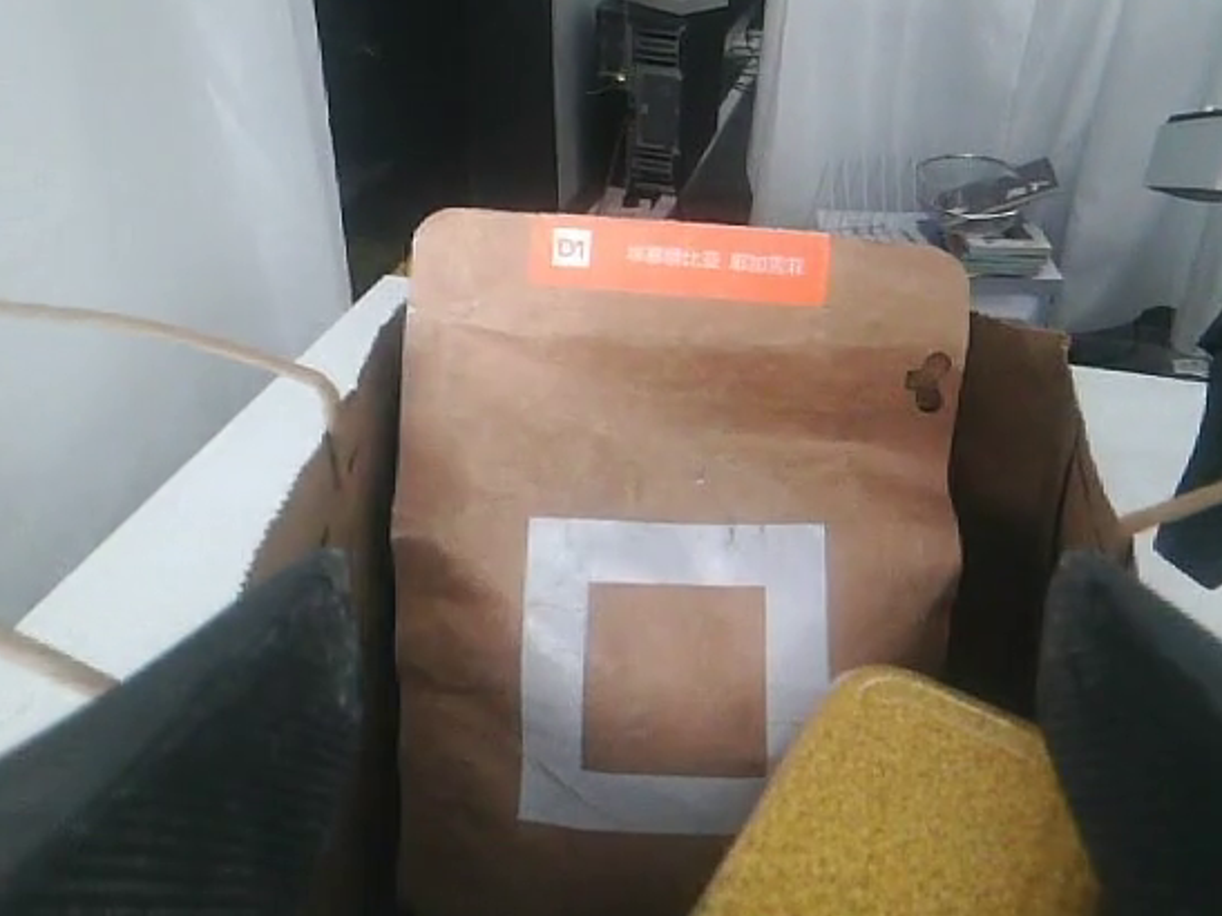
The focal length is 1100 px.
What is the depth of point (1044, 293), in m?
1.863
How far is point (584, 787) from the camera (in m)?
0.224
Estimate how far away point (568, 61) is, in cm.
206.1
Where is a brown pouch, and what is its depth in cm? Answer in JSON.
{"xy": [675, 514], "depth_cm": 22.6}
